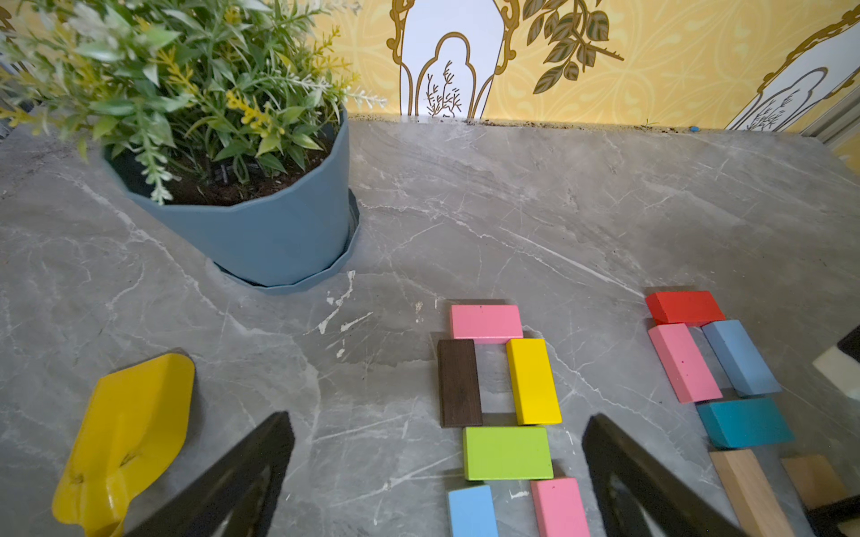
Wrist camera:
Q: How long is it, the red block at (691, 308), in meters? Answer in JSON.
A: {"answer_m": 0.065}
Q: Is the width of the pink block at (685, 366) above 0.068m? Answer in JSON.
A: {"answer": false}
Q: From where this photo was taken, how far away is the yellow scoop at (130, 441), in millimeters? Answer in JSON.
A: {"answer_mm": 181}
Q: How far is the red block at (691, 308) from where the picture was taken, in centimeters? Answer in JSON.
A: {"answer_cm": 28.6}
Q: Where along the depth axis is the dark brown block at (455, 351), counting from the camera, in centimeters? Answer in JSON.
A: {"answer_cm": 24.2}
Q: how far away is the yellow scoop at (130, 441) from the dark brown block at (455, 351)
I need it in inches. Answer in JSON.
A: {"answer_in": 8.4}
